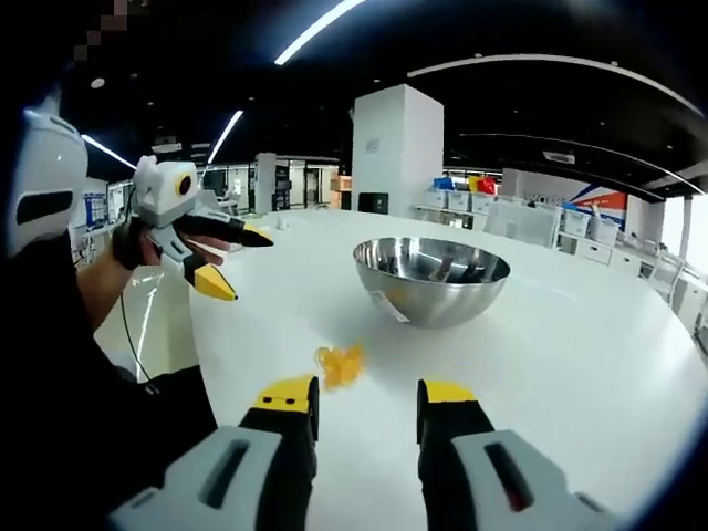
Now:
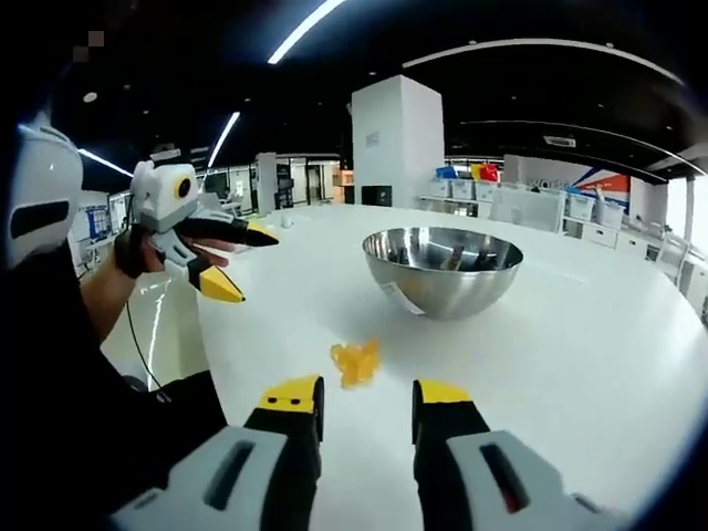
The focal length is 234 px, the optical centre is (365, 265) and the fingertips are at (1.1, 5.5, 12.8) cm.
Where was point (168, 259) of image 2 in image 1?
[165, 254]
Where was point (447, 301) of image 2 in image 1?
[432, 310]
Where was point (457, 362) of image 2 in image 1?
[440, 370]
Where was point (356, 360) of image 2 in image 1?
[339, 364]
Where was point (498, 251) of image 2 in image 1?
[486, 265]
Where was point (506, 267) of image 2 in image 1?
[492, 280]
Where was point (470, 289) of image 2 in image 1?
[455, 300]
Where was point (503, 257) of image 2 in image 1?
[491, 270]
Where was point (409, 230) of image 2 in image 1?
[400, 240]
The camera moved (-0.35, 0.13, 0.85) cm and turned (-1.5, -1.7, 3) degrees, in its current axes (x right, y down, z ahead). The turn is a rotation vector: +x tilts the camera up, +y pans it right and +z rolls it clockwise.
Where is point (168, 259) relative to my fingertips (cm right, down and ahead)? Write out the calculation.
In image 1: (165, 254)
Lens distortion: too large to triangulate
Estimated depth ≈ 17.7 cm
Right of the camera ≈ -20.3 cm
Down from the camera ≈ -0.7 cm
Offset = (right, down, depth) - fingertips = (-20.3, -0.7, 17.7) - (1.1, 5.5, 12.8) = (-21.4, -6.2, 4.9) cm
Would closing now pinch that exact spot? no
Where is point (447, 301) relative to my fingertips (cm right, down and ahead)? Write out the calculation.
In image 1: (432, 310)
Lens distortion: small
Without the rotation = (432, 310) rotated by (1.5, 1.7, -3) degrees = (441, 300)
Disparity in x = 441 - 447 = -6 px, too small to triangulate
Estimated depth ≈ 20.9 cm
Right of the camera ≈ 7.8 cm
Down from the camera ≈ 3.3 cm
Offset = (right, down, depth) - fingertips = (7.8, 3.3, 20.9) - (1.1, 5.5, 12.8) = (6.7, -2.2, 8.1) cm
Would closing now pinch that exact spot? no
